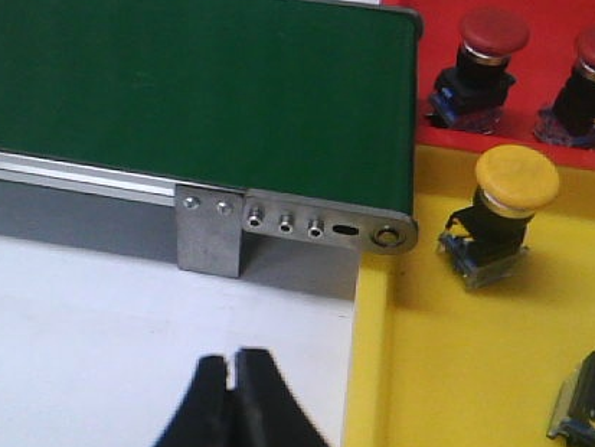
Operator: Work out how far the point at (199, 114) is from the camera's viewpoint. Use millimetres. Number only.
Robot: 351
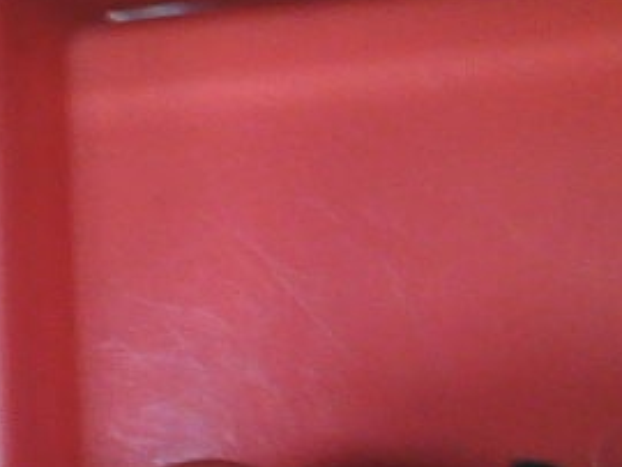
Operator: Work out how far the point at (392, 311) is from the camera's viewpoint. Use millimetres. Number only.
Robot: 243
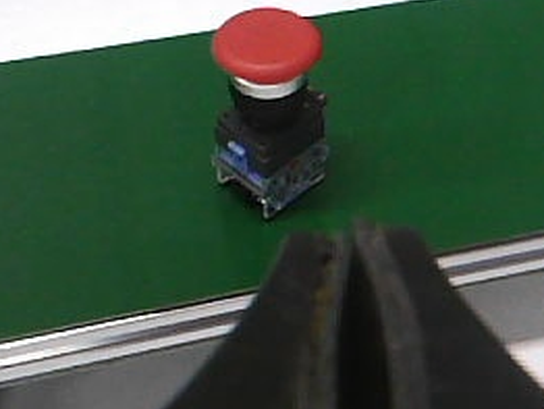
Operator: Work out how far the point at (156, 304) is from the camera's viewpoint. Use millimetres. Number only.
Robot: 375
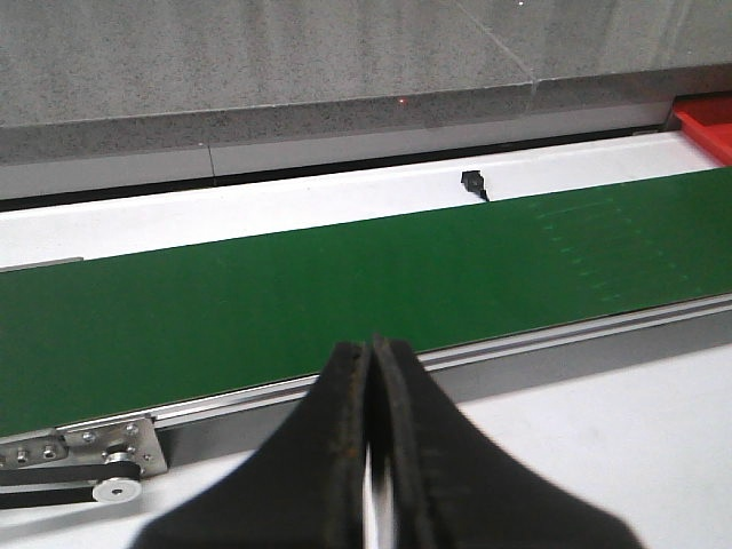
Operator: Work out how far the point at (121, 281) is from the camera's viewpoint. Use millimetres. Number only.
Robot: 426
